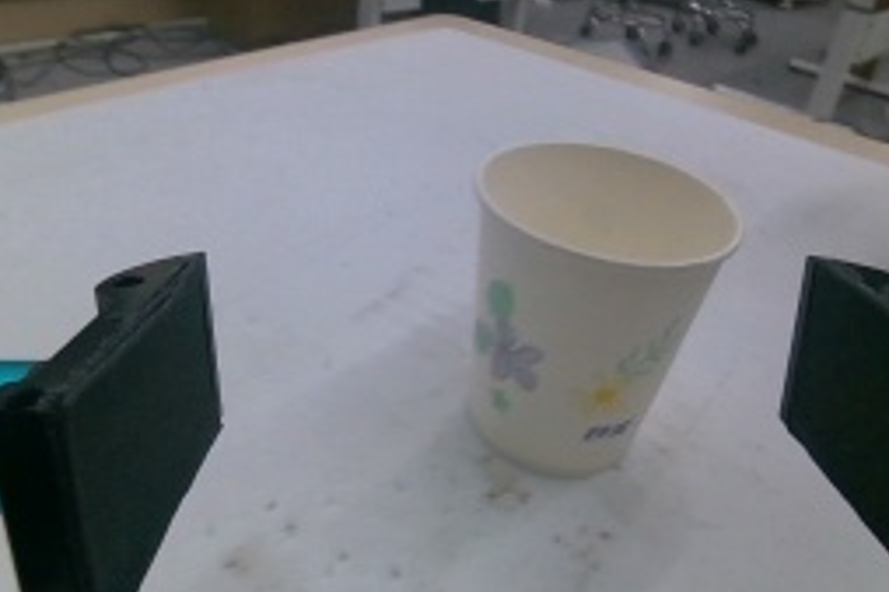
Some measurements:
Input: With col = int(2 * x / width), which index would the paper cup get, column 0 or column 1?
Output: column 1
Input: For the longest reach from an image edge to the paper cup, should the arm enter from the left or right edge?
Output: left
